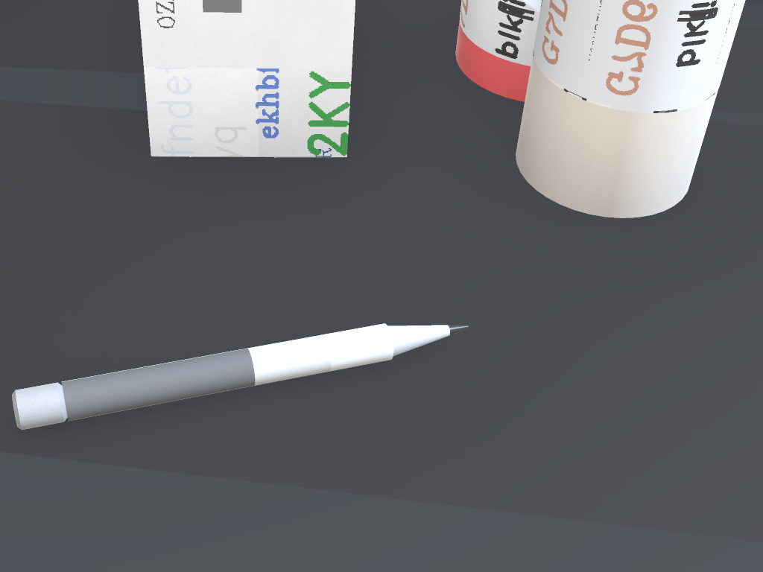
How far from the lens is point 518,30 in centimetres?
40.0

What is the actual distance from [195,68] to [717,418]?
18.8 cm

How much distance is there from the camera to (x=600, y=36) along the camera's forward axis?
33.0 cm

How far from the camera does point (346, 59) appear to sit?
35.7cm

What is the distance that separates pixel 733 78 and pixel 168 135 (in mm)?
220

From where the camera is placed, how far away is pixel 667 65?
1.084 ft

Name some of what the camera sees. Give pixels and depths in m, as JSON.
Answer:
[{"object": "pen", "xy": [218, 372], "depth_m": 0.291}]

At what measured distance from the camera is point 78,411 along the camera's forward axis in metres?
0.28

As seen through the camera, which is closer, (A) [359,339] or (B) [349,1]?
(A) [359,339]

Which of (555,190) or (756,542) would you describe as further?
(555,190)

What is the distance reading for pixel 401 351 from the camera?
0.31 m

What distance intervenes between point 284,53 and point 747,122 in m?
0.18

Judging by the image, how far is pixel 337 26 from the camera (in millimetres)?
349

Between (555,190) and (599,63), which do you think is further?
(555,190)

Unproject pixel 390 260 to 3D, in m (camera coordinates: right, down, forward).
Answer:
(0.003, -0.008, 0.344)

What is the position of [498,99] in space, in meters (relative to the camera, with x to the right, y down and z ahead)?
(0.043, -0.069, 0.418)

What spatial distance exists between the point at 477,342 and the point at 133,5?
0.738 feet

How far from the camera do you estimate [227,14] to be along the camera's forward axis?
1.127 ft
